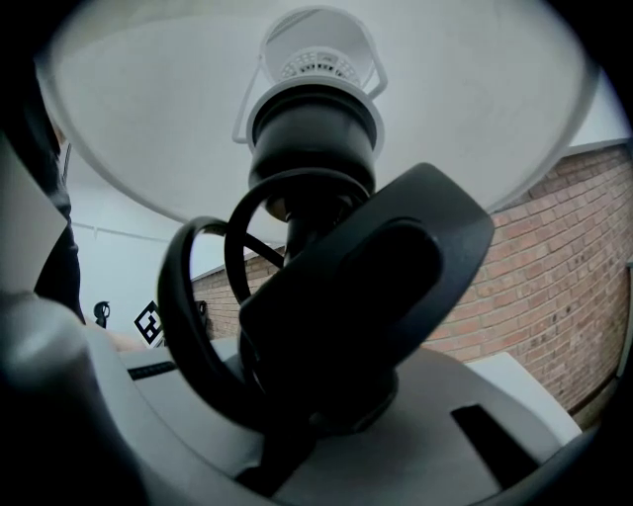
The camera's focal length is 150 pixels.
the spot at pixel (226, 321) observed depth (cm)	121.5
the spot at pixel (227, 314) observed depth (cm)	119.7
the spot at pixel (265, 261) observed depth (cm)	99.0
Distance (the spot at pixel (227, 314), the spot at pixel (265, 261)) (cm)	72.5
